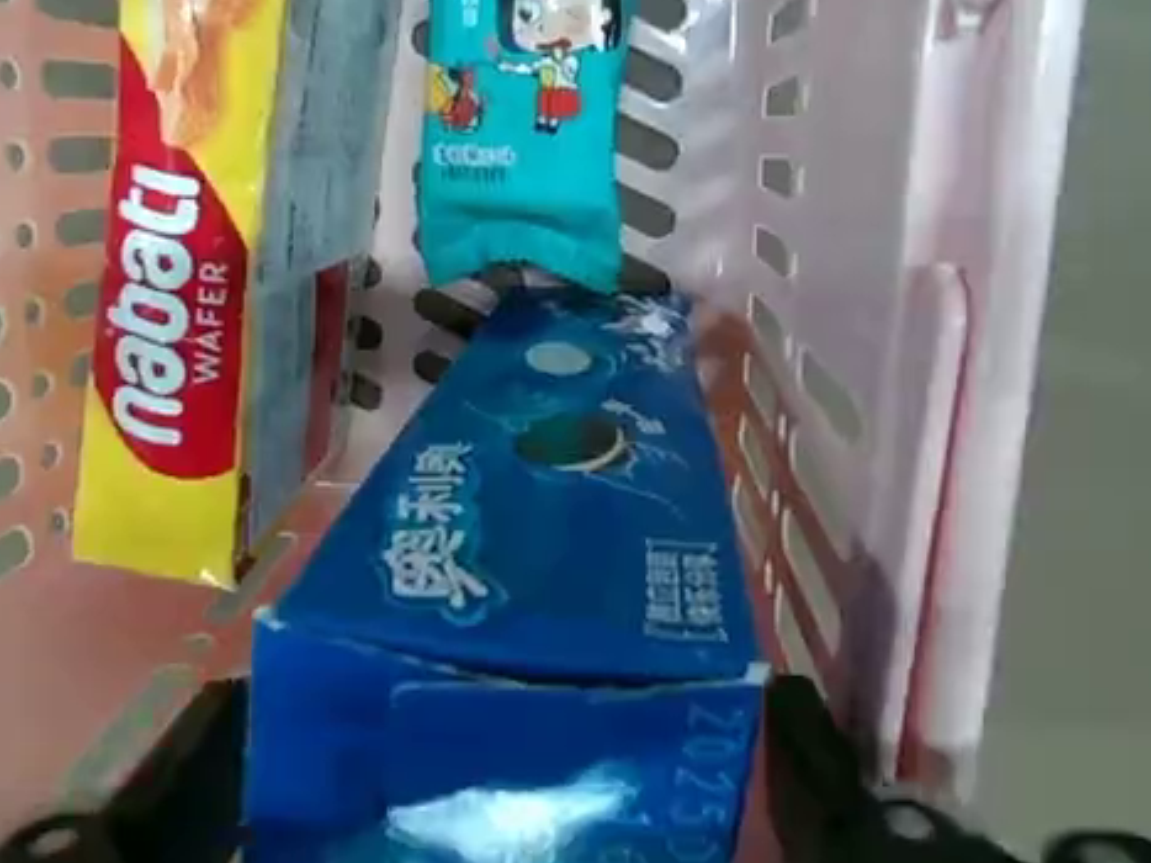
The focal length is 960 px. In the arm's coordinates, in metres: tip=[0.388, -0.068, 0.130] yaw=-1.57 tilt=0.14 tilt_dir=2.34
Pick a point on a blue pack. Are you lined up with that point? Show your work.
Blue pack: at (491, 822)
Where the gripper would land: (517, 691)
Offset right in the image: about 0.005 m (measured in the arm's xy plane; from this camera angle, the point appears left of the landing spot)
Offset up in the image: about 0.016 m (measured in the arm's xy plane; from this camera angle, the point appears below the landing spot)
Image right, in the arm's axes = (cos(yaw), sin(yaw)) = (cos(-1.57), sin(-1.57)) = (0.001, -1.000)
Image up, in the arm's axes = (-sin(yaw), cos(yaw)) = (1.000, 0.001)
Move = offset right * image right + offset up * image up = 0.005 * (0.001, -1.000) + 0.016 * (1.000, 0.001) = (0.016, -0.005) m
Goal = tip + move = (0.388, -0.068) + (0.016, -0.005) = (0.404, -0.073) m
Length of the move = sqrt(0.016^2 + (-0.005)^2) = 0.017 m
Lined up (within 0.02 m)? 0.017 < 0.02, so yes
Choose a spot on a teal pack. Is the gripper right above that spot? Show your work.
Teal pack: at (526, 129)
Where the gripper would land: (517, 691)
Offset right in the image: about -0.011 m
Offset up in the image: about 0.092 m
Image right, in the arm's axes = (cos(yaw), sin(yaw)) = (cos(-1.57), sin(-1.57)) = (0.001, -1.000)
Image up, in the arm's axes = (-sin(yaw), cos(yaw)) = (1.000, 0.001)
Move = offset right * image right + offset up * image up = -0.011 * (0.001, -1.000) + 0.092 * (1.000, 0.001) = (0.092, 0.011) m
Goal = tip + move = (0.388, -0.068) + (0.092, 0.011) = (0.480, -0.057) m
Length of the move = sqrt(0.092^2 + 0.011^2) = 0.093 m
Lined up (within 0.02 m)? 0.093 >= 0.02, so no
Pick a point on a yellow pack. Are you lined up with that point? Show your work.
Yellow pack: at (176, 292)
Where the gripper would land: (517, 691)
Offset right in the image: about -0.069 m
Offset up in the image: about 0.061 m
Image right, in the arm's axes = (cos(yaw), sin(yaw)) = (cos(-1.57), sin(-1.57)) = (0.001, -1.000)
Image up, in the arm's axes = (-sin(yaw), cos(yaw)) = (1.000, 0.001)
Move = offset right * image right + offset up * image up = -0.069 * (0.001, -1.000) + 0.061 * (1.000, 0.001) = (0.061, 0.069) m
Goal = tip + move = (0.388, -0.068) + (0.061, 0.069) = (0.449, 0.001) m
Length of the move = sqrt(0.061^2 + 0.069^2) = 0.092 m
Lined up (within 0.02 m)? 0.092 >= 0.02, so no
